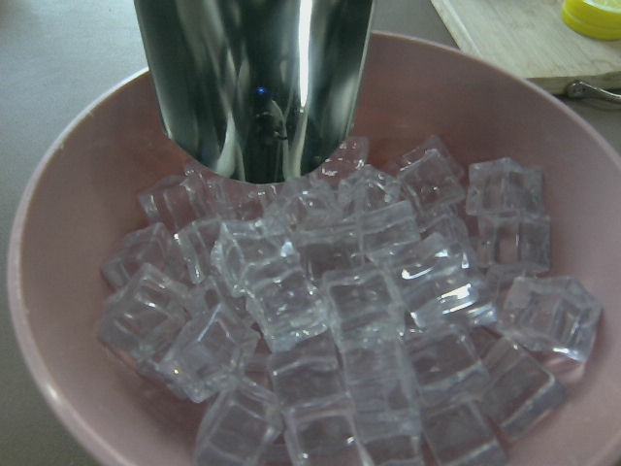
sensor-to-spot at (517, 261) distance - 0.198 meters
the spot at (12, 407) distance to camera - 0.197 meters
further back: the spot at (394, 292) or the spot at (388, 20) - the spot at (388, 20)
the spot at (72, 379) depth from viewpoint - 0.135 meters
